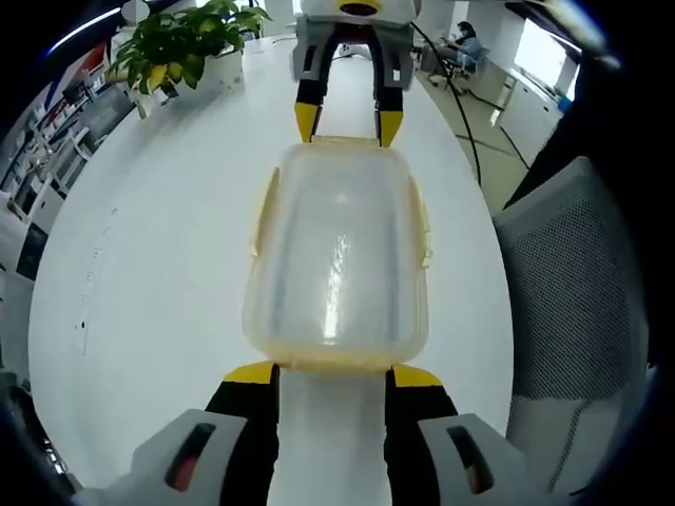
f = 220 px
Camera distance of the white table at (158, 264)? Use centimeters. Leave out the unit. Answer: 21
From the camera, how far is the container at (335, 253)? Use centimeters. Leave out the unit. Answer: 20
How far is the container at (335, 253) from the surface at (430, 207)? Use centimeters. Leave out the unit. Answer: 13
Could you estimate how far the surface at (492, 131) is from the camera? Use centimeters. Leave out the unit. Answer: 172
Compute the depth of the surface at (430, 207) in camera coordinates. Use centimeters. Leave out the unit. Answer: 24
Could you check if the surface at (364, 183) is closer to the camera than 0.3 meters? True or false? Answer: true
